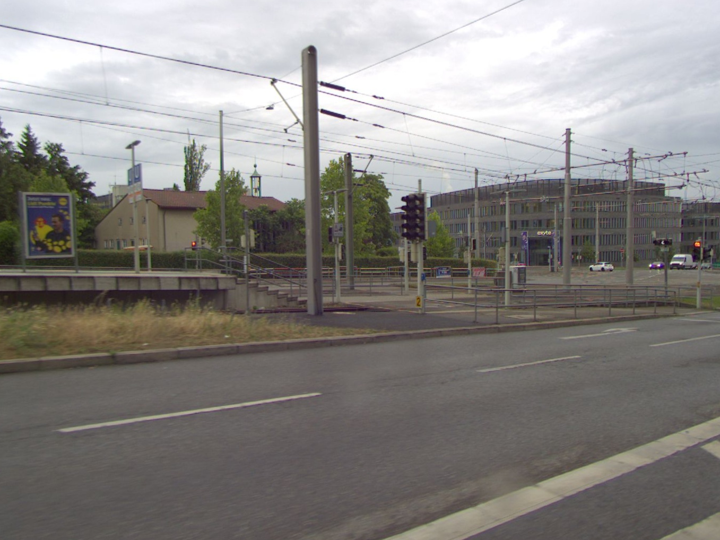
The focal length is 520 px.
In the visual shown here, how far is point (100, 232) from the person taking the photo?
5526cm

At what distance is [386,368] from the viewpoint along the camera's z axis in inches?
319

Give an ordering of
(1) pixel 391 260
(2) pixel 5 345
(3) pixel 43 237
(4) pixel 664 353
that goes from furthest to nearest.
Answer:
(1) pixel 391 260, (3) pixel 43 237, (4) pixel 664 353, (2) pixel 5 345

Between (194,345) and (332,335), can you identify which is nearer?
(194,345)

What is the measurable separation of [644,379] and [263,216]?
52185 millimetres

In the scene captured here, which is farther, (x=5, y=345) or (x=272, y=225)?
(x=272, y=225)

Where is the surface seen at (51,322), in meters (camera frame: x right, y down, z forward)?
(-5.12, 0.84, 8.20)

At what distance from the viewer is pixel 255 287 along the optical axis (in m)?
17.6

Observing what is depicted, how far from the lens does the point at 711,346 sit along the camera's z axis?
11719mm

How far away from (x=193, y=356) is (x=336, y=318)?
4787 millimetres

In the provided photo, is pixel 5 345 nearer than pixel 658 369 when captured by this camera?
Yes

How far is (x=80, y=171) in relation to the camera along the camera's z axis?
5731 cm

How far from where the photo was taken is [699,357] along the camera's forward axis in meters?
10.2

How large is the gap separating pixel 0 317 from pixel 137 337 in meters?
2.18

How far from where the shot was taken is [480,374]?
7.76 metres

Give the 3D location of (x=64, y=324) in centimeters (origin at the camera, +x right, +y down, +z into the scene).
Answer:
(-514, 92, 866)

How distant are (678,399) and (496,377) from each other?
6.92ft

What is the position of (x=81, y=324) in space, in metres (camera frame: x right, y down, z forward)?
(-4.92, 0.93, 8.81)

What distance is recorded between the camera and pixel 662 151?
28.4 meters

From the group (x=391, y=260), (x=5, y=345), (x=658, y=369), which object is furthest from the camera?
(x=391, y=260)

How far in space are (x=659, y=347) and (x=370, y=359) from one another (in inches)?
254

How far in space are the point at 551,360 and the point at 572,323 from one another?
731cm

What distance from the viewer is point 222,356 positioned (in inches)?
346
